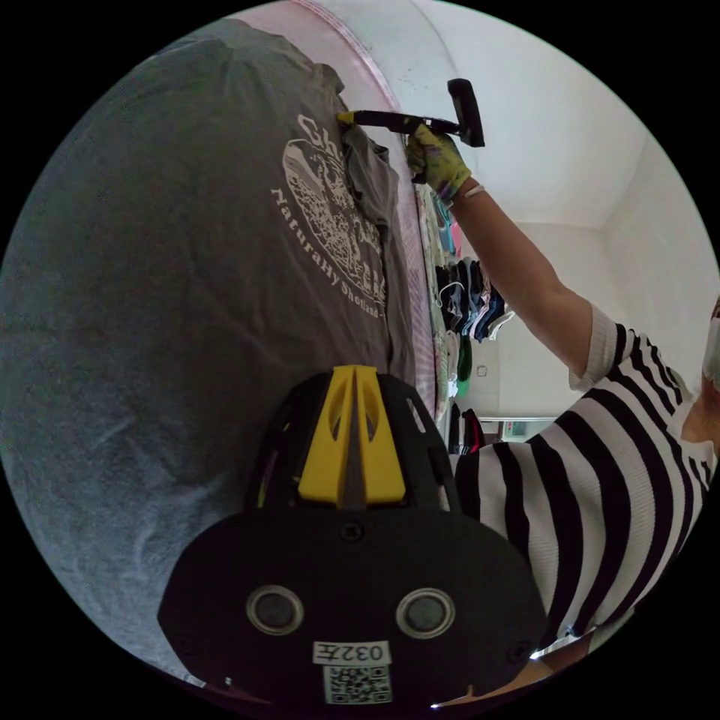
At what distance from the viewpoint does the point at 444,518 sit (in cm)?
4.7

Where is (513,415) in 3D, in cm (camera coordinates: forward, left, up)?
(169.8, -145.4, -47.1)

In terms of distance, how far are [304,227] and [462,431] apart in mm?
1883

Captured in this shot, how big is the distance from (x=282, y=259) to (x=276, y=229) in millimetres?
20

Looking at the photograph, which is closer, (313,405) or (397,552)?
(397,552)

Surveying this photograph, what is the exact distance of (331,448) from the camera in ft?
0.247

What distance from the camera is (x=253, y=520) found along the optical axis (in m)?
0.045

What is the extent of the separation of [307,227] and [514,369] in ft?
7.154

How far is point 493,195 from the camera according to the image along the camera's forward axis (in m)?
1.306

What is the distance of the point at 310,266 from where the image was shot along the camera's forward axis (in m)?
0.138

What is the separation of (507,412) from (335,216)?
7.221 feet

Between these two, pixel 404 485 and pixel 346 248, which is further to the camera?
pixel 346 248

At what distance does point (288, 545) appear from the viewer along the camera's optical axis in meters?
0.040

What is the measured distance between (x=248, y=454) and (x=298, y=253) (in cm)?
12.4

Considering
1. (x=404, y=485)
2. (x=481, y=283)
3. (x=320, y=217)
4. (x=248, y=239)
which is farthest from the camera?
(x=481, y=283)

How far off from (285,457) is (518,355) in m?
2.222

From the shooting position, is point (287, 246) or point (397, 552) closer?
point (397, 552)

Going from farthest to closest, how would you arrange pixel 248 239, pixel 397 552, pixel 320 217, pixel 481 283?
pixel 481 283 → pixel 320 217 → pixel 248 239 → pixel 397 552

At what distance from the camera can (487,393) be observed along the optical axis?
186.3 centimetres

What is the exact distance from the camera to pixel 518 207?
4.366ft

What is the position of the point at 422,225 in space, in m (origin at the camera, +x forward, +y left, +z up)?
(0.793, -0.267, 0.624)

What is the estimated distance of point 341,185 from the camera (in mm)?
179

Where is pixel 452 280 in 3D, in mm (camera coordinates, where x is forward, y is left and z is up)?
(810, -384, 363)
